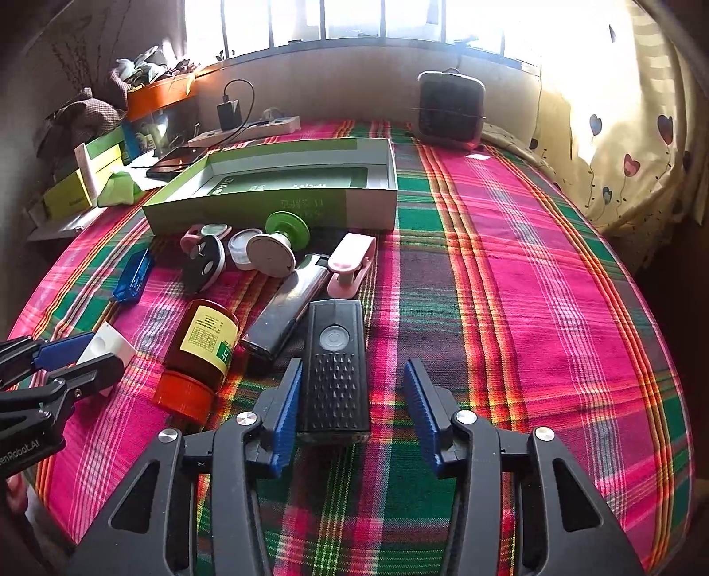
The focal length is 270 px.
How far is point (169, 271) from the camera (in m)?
0.184
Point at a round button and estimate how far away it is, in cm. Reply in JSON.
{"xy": [334, 337], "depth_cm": 11.5}
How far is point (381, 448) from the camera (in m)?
0.102
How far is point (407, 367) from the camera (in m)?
0.108
